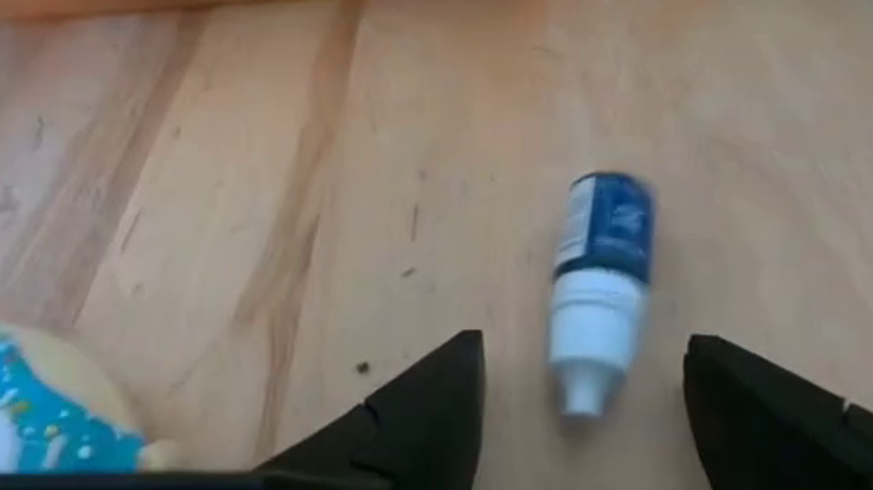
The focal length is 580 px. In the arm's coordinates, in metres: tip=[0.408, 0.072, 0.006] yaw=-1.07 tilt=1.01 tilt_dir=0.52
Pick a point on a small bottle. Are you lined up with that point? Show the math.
Small bottle: pixel (594, 287)
Where the gripper would land, going straight down: (581, 350)
Gap right in the image ≈ 0.002 m
Gap up in the image ≈ 0.007 m
Image right, in the arm's axes = (cos(yaw), sin(yaw)) = (cos(-1.07), sin(-1.07)) = (0.480, -0.877)
Image up, in the arm's axes = (-sin(yaw), cos(yaw)) = (0.877, 0.480)
Move = gap right × image right + gap up × image up = 0.002 × (0.480, -0.877) + 0.007 × (0.877, 0.480) = (0.007, 0.002) m
Goal = tip + move = (0.408, 0.072) + (0.007, 0.002) = (0.415, 0.074) m
Distance to move = √(0.007² + 0.002²) = 0.007 m
Lined up (within 0.02 m)? 0.007 < 0.02, so yes
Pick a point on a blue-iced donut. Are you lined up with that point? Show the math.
Blue-iced donut: pixel (9, 404)
Where the gripper would land, going straight down: (581, 350)
Gap right in the image ≈ -0.081 m
Gap up in the image ≈ -0.021 m
Image right, in the arm's axes = (cos(yaw), sin(yaw)) = (cos(-1.07), sin(-1.07)) = (0.480, -0.877)
Image up, in the arm's axes = (-sin(yaw), cos(yaw)) = (0.877, 0.480)
Move = gap right × image right + gap up × image up = -0.081 × (0.480, -0.877) + (-0.021) × (0.877, 0.480) = (-0.057, 0.061) m
Goal = tip + move = (0.408, 0.072) + (-0.057, 0.061) = (0.351, 0.133) m
Distance to move = √((-0.057)² + 0.061²) = 0.083 m
Lined up (within 0.02 m)? 0.083 ≥ 0.02, so no
